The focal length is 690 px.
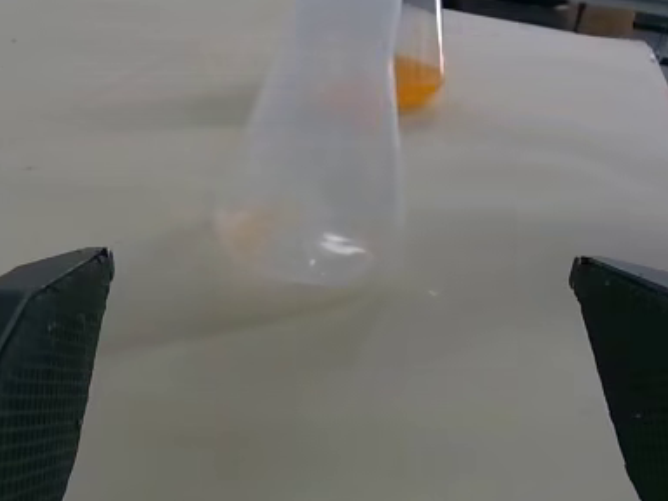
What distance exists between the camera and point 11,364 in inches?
2.60

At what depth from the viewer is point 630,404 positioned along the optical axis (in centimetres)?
9.0

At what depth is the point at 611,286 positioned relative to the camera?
97 millimetres

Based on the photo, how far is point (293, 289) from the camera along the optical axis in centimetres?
29.7

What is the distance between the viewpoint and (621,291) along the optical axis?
3.69 inches

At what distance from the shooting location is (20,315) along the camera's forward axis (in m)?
0.070

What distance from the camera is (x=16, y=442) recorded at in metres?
0.067

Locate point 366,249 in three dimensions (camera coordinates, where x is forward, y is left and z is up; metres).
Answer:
(0.304, -0.014, 0.001)

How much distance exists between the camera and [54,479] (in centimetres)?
7.6

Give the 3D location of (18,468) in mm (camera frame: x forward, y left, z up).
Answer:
(67, 32, -22)

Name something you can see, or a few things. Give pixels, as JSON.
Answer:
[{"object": "bottle", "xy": [324, 124]}]
